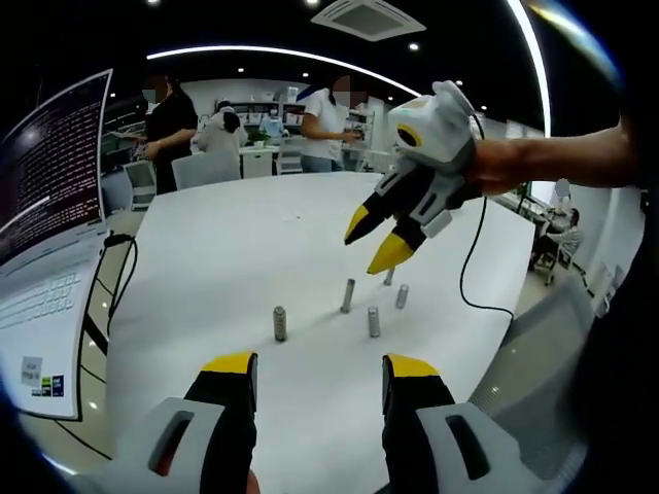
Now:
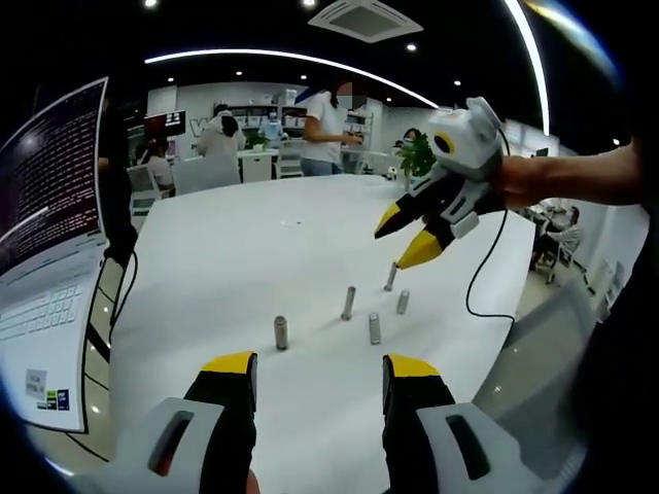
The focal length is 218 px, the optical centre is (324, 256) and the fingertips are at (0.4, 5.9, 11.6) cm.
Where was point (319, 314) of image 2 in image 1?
[318, 306]
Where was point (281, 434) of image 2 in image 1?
[280, 428]
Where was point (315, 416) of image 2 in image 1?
[314, 409]
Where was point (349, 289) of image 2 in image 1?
[349, 281]
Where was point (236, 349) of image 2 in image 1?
[235, 344]
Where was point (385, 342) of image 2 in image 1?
[384, 336]
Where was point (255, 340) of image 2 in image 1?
[255, 329]
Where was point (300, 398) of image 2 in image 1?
[299, 391]
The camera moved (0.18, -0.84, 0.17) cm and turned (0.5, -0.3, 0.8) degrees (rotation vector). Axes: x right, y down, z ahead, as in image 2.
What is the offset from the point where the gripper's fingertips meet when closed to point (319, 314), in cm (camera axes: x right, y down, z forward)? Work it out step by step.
In image 1: (318, 306)
Lens distortion: small
Without the rotation = (318, 306) rotated by (-0.5, 0.3, -0.8) degrees = (320, 308)
Shift in y = 308 − 314 = -6 px, too small to triangulate
Estimated depth ≈ 33.2 cm
Right of the camera ≈ -0.8 cm
Down from the camera ≈ 9.0 cm
From the fingertips = (right, down, depth) − fingertips = (-0.8, 9.0, 33.2) − (0.4, 5.9, 11.6) = (-1.2, 3.1, 21.6) cm
Between the fingers? no
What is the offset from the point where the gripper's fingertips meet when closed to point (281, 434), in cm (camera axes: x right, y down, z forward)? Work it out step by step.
In image 1: (280, 428)
Lens distortion: too large to triangulate
Estimated depth ≈ 16.9 cm
Right of the camera ≈ -4.5 cm
Down from the camera ≈ 18.7 cm
From the fingertips = (right, down, depth) − fingertips = (-4.5, 18.7, 16.9) − (0.4, 5.9, 11.6) = (-4.9, 12.8, 5.3) cm
Between the fingers? no
